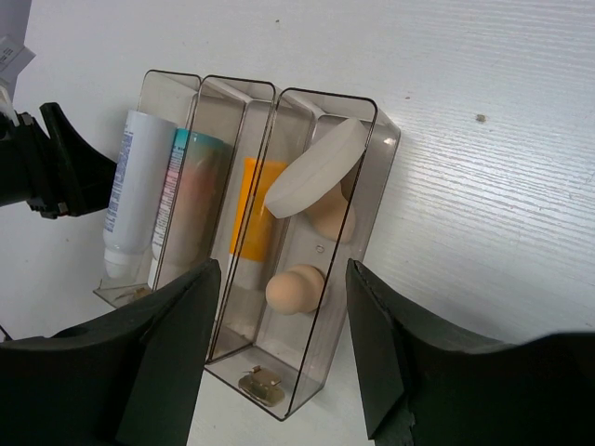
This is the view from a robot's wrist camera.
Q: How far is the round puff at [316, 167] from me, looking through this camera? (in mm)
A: Estimated at 223 millimetres.
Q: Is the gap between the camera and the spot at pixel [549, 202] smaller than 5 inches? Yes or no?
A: No.
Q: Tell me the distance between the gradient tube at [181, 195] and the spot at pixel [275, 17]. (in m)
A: Around 0.190 metres, point to point.
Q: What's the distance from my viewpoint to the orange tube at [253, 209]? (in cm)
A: About 27.9 centimetres.
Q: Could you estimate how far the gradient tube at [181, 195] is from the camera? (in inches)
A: Looks like 12.5 inches.
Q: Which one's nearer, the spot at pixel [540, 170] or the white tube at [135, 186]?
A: The closer one is the spot at pixel [540, 170].
